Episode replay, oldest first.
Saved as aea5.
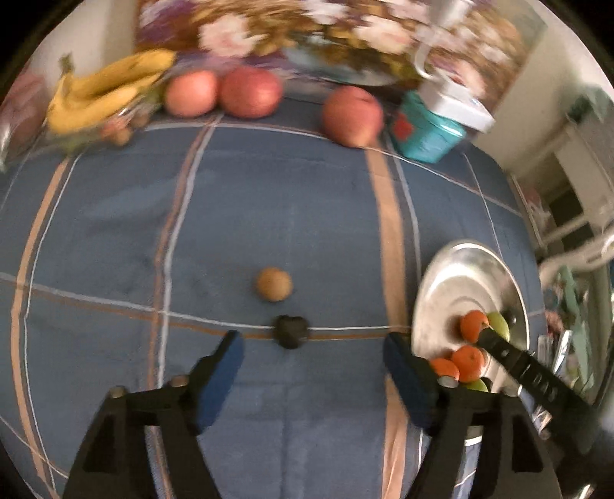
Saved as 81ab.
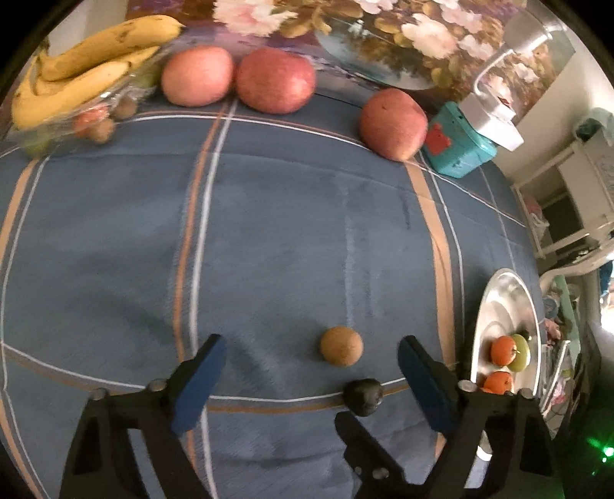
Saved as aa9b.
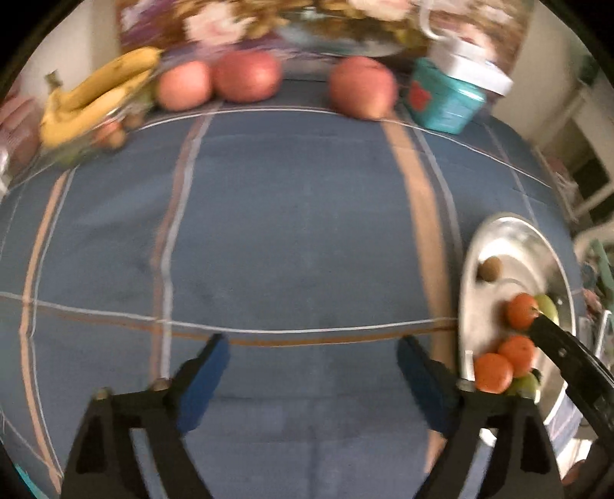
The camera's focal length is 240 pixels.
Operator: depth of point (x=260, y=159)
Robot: 0.178 m.
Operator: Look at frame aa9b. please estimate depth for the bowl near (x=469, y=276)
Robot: 0.136 m.
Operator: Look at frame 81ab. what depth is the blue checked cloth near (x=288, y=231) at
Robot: 0.153 m.
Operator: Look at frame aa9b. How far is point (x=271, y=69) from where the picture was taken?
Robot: 0.175 m.
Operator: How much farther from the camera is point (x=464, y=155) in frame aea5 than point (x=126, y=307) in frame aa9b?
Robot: 0.215 m.
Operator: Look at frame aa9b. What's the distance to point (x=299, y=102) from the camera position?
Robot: 0.213 m.
